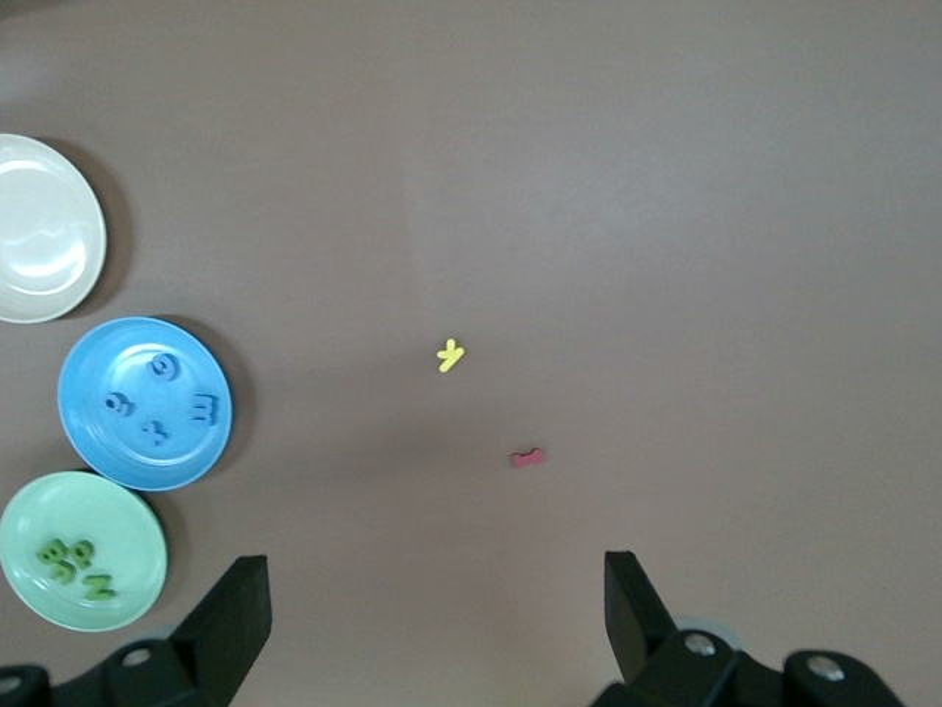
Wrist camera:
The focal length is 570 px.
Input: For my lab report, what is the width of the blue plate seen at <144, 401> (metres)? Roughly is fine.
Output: 0.20 m
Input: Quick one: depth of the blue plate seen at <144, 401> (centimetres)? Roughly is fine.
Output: 65 cm
